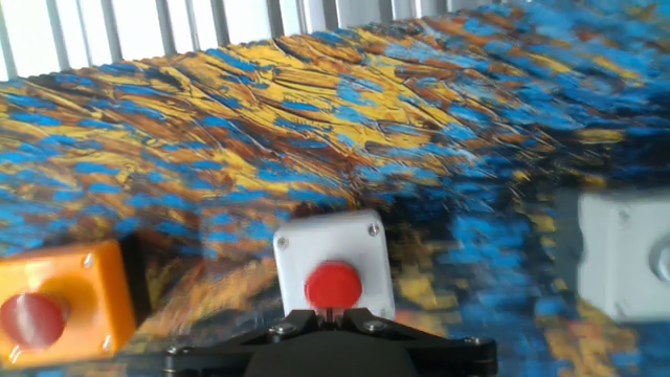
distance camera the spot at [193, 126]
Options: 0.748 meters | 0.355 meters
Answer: 0.355 meters
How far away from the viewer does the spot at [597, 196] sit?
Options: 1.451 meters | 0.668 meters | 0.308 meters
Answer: 0.308 meters
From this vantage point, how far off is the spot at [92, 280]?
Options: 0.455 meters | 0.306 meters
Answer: 0.306 meters
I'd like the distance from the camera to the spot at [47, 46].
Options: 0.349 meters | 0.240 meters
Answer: 0.349 meters
